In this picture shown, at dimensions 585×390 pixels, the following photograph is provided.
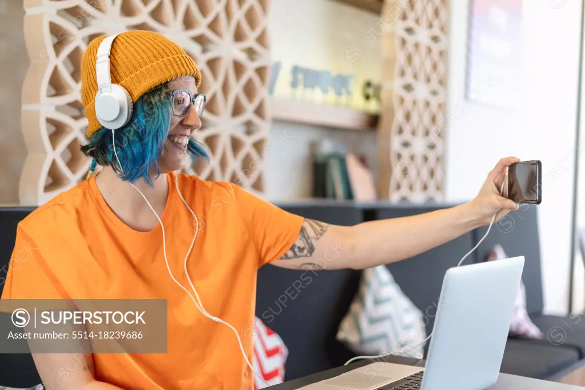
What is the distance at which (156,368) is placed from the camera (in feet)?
3.85

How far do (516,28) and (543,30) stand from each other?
501mm

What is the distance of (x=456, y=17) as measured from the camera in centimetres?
321

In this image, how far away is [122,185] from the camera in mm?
1192

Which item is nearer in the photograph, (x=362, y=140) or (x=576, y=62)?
(x=362, y=140)

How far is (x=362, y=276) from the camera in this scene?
2.25 meters

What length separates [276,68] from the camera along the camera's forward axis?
247cm

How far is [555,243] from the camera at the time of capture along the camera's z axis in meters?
4.20

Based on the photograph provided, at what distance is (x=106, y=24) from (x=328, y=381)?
1.18 meters

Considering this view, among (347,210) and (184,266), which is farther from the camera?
(347,210)

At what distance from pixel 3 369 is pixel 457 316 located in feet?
3.43

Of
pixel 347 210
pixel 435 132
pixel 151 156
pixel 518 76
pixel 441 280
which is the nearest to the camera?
pixel 151 156

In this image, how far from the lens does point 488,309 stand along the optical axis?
3.03 feet

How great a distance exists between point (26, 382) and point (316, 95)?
1874mm

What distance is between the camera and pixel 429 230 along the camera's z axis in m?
1.24

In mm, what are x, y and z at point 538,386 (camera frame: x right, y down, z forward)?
(439, 341, 1051)

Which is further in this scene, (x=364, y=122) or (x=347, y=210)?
(x=364, y=122)

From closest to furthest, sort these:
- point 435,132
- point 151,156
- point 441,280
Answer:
point 151,156 < point 441,280 < point 435,132

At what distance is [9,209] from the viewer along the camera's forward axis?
1396 millimetres

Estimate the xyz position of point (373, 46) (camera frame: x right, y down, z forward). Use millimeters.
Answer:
(428, -786, 3117)

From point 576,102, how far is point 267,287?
333 centimetres

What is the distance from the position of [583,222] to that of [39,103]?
3.96m

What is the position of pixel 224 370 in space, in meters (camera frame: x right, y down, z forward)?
(-0.14, 0.36, 1.22)
